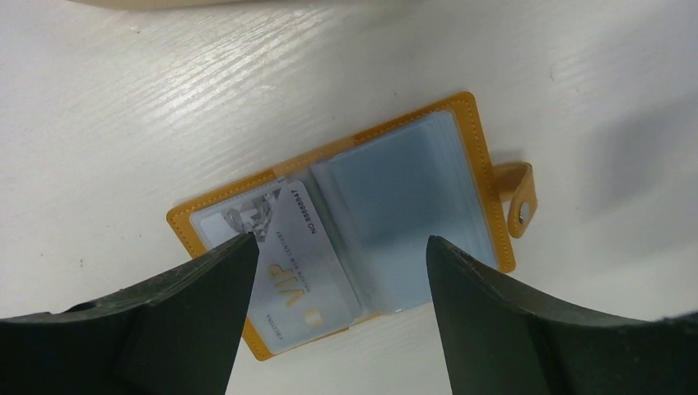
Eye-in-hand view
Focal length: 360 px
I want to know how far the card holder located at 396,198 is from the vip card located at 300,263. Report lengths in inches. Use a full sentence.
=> The card holder located at 396,198 and the vip card located at 300,263 are 2.3 inches apart.
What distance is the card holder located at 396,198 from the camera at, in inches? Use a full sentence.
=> Measured from the camera, the card holder located at 396,198 is 6.9 inches away.
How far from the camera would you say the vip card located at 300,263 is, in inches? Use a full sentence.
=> The vip card located at 300,263 sits 7.3 inches from the camera.
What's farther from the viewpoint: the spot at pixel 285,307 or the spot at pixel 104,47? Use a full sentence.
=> Between the spot at pixel 285,307 and the spot at pixel 104,47, the greater distance from the camera belongs to the spot at pixel 285,307.
